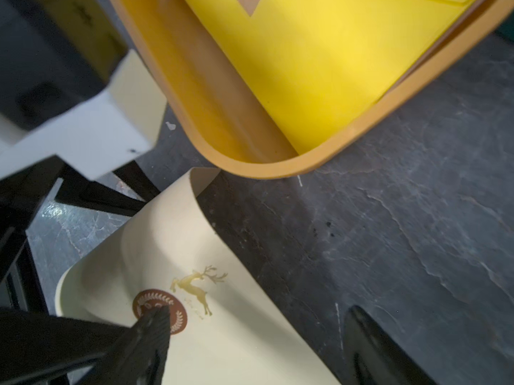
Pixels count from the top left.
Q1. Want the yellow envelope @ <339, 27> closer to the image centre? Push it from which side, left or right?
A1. right

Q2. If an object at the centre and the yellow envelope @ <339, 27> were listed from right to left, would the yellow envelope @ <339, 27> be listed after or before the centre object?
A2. before

